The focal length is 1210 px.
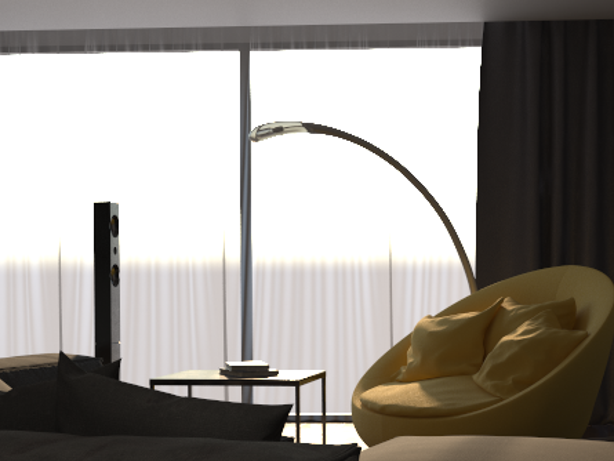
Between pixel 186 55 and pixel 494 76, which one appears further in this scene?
pixel 186 55

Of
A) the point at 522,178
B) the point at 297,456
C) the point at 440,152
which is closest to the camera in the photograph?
the point at 297,456

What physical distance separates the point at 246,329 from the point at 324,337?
20.5 inches

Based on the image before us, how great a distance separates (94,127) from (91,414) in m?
6.13

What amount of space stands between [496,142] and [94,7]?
2.51 m

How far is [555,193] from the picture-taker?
7390 mm

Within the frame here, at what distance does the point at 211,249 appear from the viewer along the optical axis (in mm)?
8078

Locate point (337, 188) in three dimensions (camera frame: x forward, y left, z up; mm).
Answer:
(8009, -205, 275)

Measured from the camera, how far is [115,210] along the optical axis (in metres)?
5.12

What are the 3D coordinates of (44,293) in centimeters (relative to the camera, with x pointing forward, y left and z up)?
(826, 172, -42)

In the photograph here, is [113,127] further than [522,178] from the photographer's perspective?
Yes

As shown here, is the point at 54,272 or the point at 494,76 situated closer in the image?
the point at 494,76

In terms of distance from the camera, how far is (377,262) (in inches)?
312

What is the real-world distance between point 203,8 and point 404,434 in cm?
297

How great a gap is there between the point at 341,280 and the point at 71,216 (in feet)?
6.06

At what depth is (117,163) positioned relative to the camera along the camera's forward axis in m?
8.15

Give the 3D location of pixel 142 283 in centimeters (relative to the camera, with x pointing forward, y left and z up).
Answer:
(816, 107, -35)

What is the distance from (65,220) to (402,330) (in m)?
2.34

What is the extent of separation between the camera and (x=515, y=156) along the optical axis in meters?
7.48

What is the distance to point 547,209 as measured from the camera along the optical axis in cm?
750

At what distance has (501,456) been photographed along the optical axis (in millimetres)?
3446

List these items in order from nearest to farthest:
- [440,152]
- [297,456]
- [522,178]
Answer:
[297,456] → [522,178] → [440,152]

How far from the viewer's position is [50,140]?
826 centimetres
